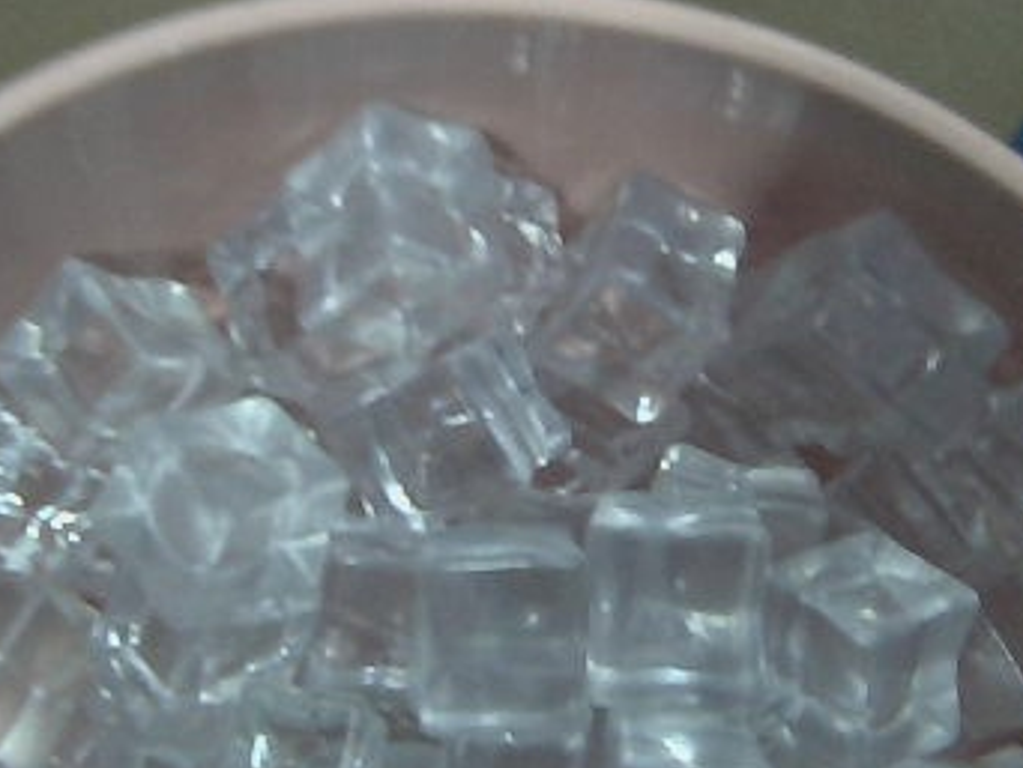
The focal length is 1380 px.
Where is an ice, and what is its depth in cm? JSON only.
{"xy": [677, 569], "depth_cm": 17.8}
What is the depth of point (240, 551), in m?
0.184
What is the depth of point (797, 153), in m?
0.163
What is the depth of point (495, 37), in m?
0.146
